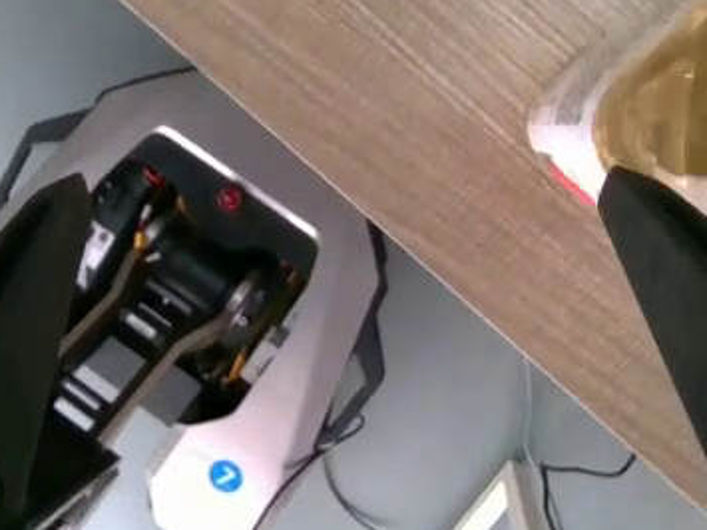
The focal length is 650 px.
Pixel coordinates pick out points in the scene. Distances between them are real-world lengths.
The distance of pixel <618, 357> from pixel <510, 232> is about 7.2 cm.
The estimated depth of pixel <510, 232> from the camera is 29.3 cm.
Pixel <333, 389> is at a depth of 91.4 cm.
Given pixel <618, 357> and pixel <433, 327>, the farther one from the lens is pixel <433, 327>.
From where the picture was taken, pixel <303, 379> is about 89.3 cm away.
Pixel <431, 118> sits 28.6 cm from the camera.
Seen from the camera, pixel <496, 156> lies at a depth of 28.7 cm.
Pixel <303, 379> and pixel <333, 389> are 4.8 cm apart.
